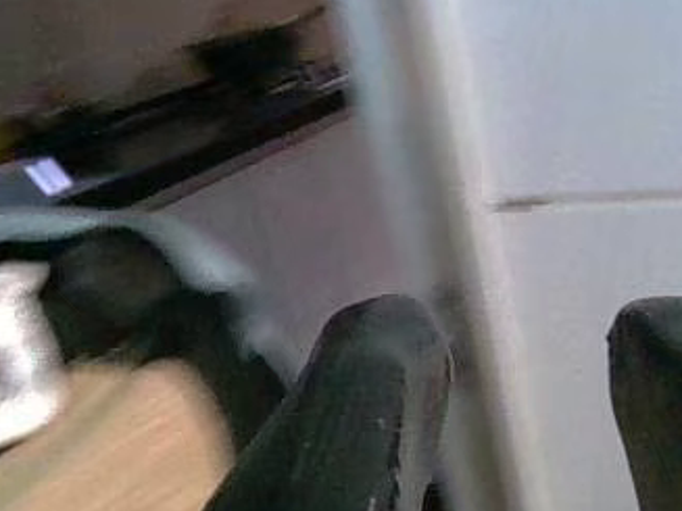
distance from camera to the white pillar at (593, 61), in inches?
13.0in
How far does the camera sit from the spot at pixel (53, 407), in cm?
31.0cm
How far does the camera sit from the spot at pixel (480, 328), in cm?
39.9cm
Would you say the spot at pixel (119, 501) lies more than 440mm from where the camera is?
no
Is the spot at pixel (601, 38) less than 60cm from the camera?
yes
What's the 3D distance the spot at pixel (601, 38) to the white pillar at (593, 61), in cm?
1.0cm
